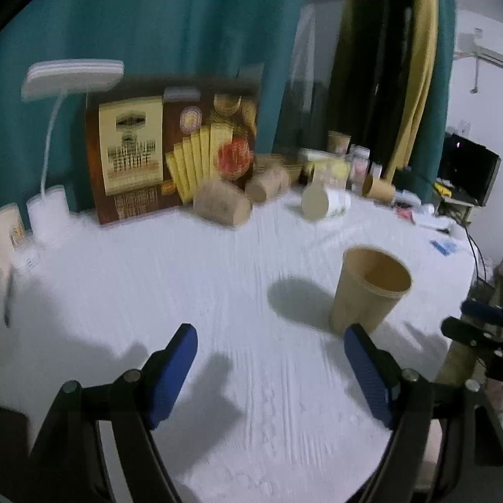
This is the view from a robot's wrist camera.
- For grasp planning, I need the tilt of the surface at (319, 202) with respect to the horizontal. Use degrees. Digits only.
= 86
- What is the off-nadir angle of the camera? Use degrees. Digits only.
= 55
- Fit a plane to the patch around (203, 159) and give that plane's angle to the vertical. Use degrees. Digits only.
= 0
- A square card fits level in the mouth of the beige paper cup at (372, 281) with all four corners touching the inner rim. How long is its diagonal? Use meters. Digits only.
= 0.066
